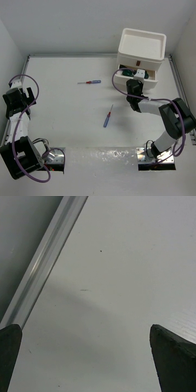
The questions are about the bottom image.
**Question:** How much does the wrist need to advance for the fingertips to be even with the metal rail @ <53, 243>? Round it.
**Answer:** 17 centimeters

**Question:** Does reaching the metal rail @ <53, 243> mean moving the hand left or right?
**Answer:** left

